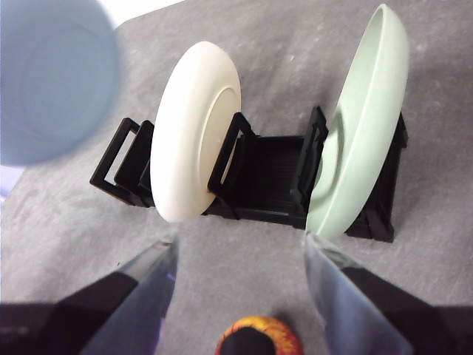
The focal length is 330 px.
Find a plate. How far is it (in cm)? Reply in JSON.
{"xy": [201, 100], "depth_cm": 29.5}
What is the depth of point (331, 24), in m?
0.502
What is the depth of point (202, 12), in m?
0.732
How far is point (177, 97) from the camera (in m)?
0.275
